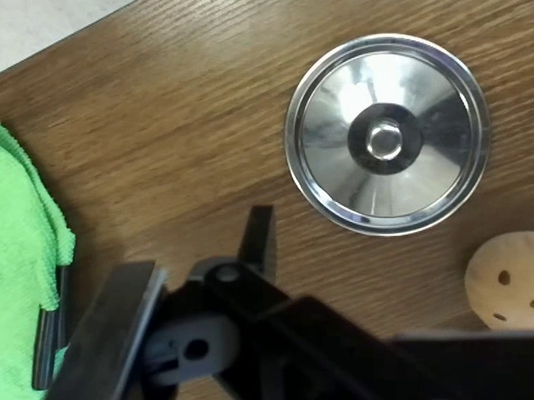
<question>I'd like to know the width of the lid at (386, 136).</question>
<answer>3.9 inches</answer>
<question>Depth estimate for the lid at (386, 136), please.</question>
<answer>9.6 inches</answer>
